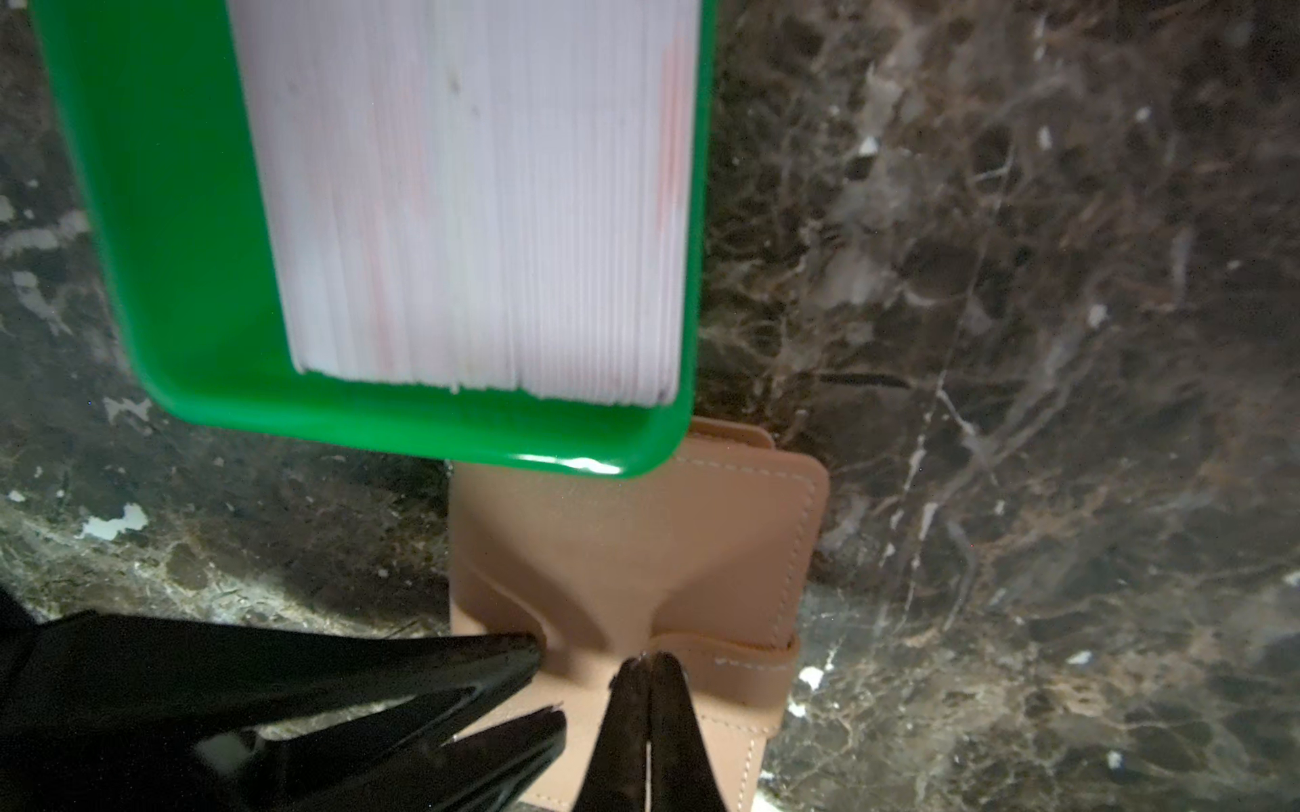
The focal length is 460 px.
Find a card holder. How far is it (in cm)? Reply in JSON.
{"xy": [633, 548], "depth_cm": 9.5}
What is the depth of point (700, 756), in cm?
6.8
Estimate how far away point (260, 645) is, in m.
0.081
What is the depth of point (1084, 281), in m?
0.081
